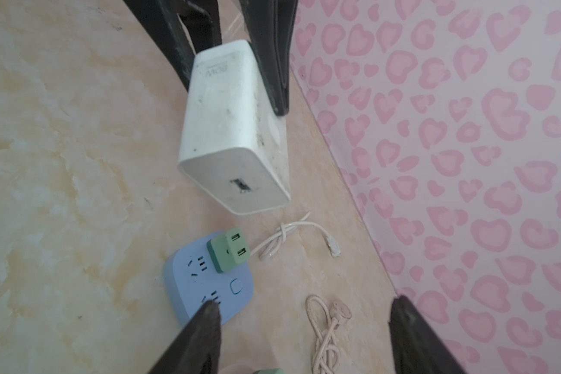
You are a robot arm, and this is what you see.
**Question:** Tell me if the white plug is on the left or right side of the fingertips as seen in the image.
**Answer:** left

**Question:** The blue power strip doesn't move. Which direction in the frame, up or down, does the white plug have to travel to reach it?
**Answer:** down

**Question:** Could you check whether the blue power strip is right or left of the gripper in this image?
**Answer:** left

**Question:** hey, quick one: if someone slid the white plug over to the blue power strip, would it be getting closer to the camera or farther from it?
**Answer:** farther

